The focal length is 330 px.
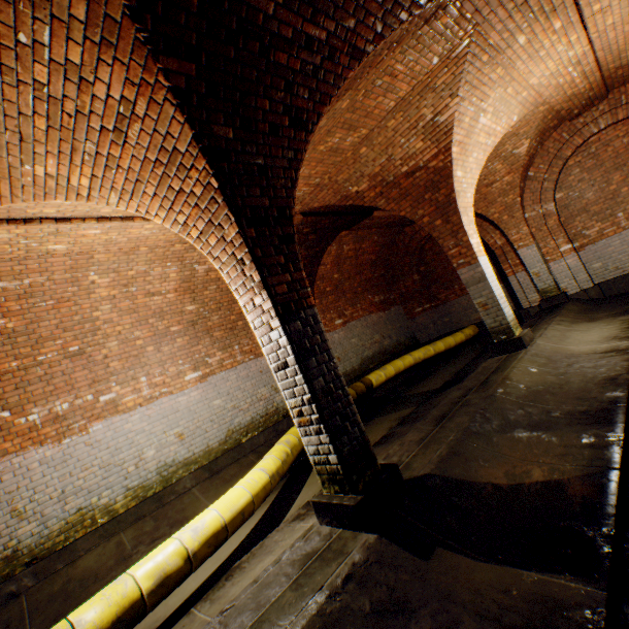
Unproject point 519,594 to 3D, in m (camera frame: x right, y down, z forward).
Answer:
(1.22, 1.67, 2.01)

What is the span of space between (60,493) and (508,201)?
1214 cm

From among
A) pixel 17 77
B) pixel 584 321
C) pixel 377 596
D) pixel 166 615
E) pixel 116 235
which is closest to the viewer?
pixel 377 596

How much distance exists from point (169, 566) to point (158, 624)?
0.81 m

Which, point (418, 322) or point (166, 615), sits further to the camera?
point (418, 322)

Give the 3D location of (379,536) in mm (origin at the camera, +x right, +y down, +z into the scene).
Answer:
(500, 1696, 2555)

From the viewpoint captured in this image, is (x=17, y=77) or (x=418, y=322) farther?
(x=418, y=322)

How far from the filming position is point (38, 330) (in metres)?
5.45

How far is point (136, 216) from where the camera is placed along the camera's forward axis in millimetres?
4893

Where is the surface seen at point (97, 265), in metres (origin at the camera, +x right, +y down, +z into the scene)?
(-3.67, -0.83, 5.54)

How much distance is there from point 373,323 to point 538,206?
234 inches

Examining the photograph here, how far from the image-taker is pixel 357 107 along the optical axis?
182 inches

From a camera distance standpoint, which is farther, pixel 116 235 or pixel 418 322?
pixel 418 322

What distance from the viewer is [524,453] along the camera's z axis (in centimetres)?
333

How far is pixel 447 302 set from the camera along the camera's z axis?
1263 centimetres

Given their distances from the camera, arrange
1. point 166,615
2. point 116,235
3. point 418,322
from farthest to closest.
point 418,322 > point 116,235 > point 166,615

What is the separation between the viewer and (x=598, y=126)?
8.26 m

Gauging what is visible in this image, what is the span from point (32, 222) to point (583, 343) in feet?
28.3

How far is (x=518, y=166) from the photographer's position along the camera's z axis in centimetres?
869

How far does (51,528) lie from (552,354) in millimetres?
8595

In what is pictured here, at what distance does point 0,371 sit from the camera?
5.21m

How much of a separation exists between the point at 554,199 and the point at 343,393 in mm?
9899

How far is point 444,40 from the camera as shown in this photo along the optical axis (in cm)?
408
